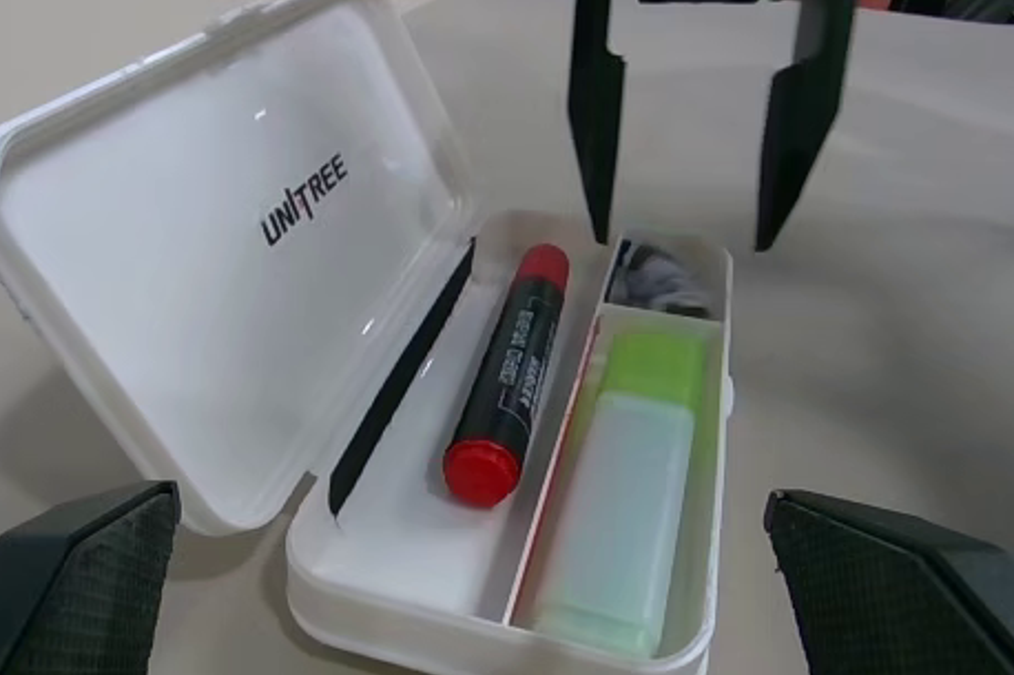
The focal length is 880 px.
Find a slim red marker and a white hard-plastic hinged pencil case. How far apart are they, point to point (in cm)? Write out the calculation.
Slim red marker: at (503, 372), depth ≈ 22.9 cm
White hard-plastic hinged pencil case: at (240, 257), depth ≈ 20.1 cm
Gap in the image plane ≈ 6.8 cm
Depth gap = 22.9 - 20.1 = 2.8 cm
Distance = sqrt(gap in the image plane^2 + depth gap^2) = sqrt(6.8^2 + 2.8^2) = 7.4 cm
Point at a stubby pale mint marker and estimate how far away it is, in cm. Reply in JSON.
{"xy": [623, 481], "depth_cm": 20.3}
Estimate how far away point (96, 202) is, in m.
0.165
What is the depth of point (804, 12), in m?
0.238
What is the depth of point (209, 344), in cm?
18.5
